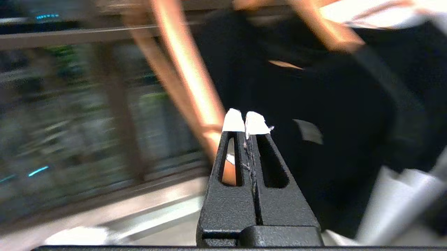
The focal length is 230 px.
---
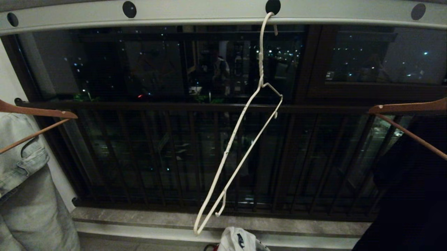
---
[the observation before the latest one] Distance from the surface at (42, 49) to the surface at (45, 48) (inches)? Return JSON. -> {"value_in": 0.7}
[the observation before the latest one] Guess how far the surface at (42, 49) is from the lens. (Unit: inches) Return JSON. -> {"value_in": 26.1}
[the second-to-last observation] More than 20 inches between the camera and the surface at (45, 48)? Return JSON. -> {"value": true}
